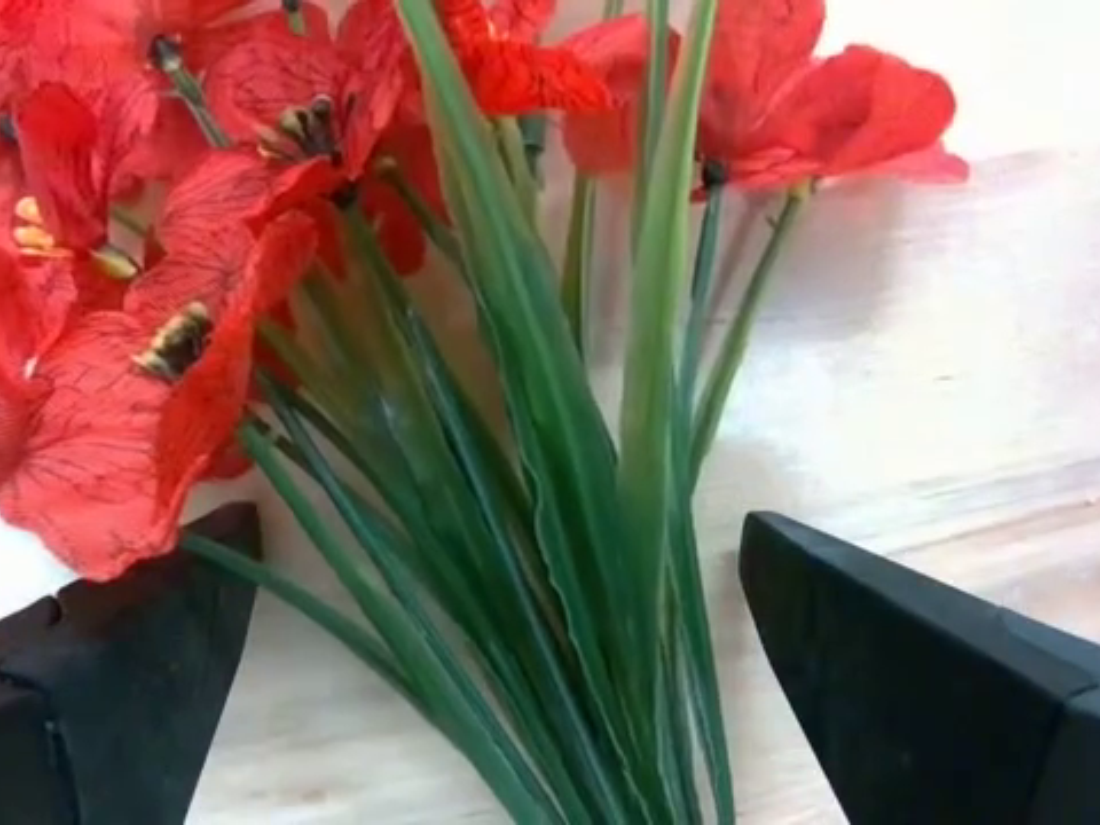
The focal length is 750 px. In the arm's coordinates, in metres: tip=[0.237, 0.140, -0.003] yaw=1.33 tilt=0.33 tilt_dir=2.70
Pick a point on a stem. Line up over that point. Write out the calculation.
Stem: pixel (739, 335)
Going straight down, the gripper lands at: (513, 547)
Offset right in the picture ≈ 0.034 m
Offset up in the picture ≈ 0.031 m
Picture right, in the arm's axes = (cos(yaw), sin(yaw)) = (cos(1.33), sin(1.33)) = (0.238, 0.971)
Picture up, in the arm's axes = (-sin(yaw), cos(yaw)) = (-0.971, 0.238)
Move = offset right × picture right + offset up × picture up = 0.034 × (0.238, 0.971) + 0.031 × (-0.971, 0.238) = (-0.022, 0.040) m
Target = tip + move = (0.237, 0.140) + (-0.022, 0.040) = (0.215, 0.180) m
Length of the move = √((-0.022)² + 0.040²) = 0.046 m
Lined up already (within 0.02 m)? 0.046 ≥ 0.02, so no
